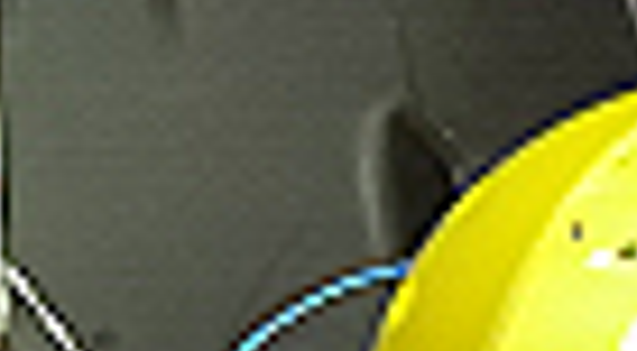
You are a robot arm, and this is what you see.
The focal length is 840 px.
Which one is closer up, the spot at (521, 4) or the spot at (281, 217)?
the spot at (281, 217)

How far is the spot at (23, 327) from me, looking through this camera in centimetres?
39.4 centimeters

Distance of the spot at (420, 207) from the lens in centimetres?
45.3 centimeters

